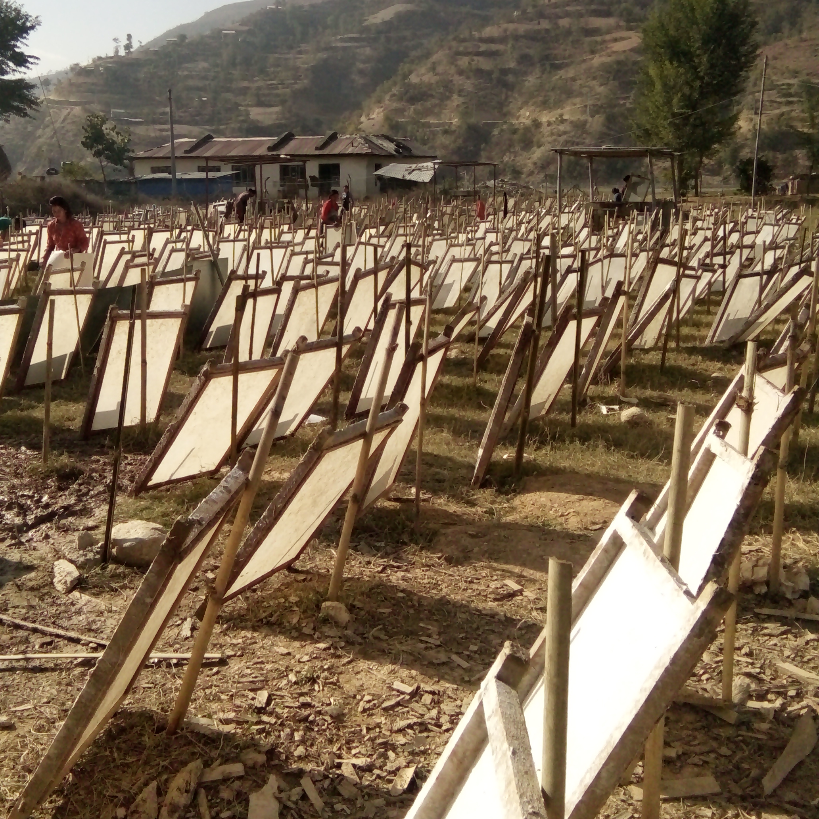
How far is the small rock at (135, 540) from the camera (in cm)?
441.8
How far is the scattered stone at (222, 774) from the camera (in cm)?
279.3
